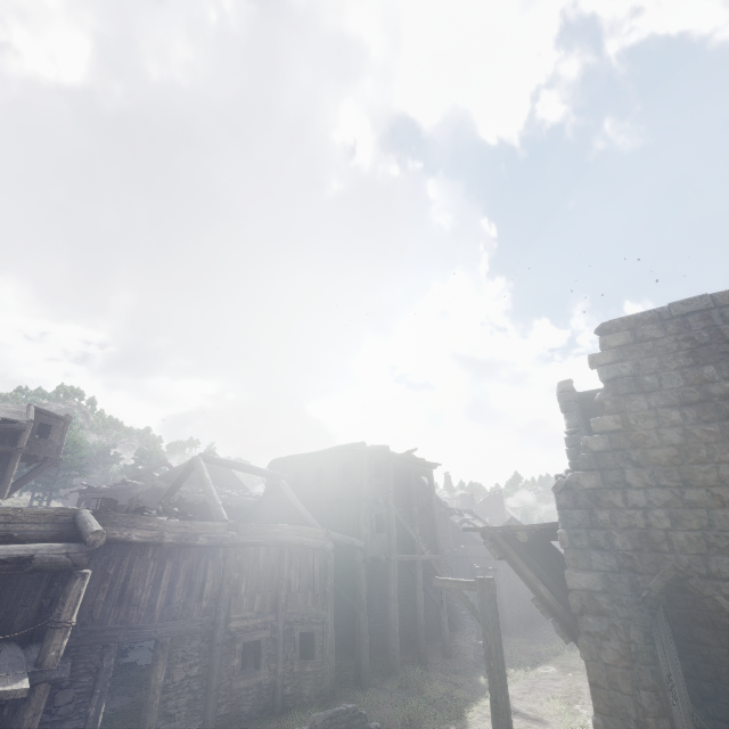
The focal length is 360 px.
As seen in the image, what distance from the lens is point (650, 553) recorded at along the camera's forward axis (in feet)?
24.6

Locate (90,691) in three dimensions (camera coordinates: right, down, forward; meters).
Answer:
(-7.23, 8.64, 9.62)

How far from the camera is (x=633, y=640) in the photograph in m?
7.18

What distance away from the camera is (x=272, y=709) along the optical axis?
12547 mm

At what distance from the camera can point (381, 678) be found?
16312 millimetres

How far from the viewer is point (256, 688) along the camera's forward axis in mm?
12422

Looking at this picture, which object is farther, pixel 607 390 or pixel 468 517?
pixel 468 517

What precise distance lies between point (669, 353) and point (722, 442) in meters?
2.12

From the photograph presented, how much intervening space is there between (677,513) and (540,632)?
26.1 metres

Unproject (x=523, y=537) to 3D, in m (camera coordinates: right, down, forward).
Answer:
(3.98, 4.32, 9.12)

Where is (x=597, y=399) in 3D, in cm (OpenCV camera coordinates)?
(575, 86, 899)

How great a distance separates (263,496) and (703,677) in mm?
18580

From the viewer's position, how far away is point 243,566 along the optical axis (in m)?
13.4

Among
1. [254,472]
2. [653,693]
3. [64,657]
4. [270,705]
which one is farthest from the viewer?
[254,472]

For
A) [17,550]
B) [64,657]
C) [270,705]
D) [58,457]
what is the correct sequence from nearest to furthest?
[17,550] < [64,657] < [270,705] < [58,457]

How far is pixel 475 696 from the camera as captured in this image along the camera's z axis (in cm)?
1543

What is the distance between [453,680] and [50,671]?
16.2 m

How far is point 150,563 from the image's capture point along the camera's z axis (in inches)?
452

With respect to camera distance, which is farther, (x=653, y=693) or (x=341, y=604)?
(x=341, y=604)

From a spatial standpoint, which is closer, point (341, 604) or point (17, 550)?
point (17, 550)

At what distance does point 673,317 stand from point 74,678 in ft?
57.5

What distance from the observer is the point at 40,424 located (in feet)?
89.1

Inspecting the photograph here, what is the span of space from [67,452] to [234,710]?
38.8 metres
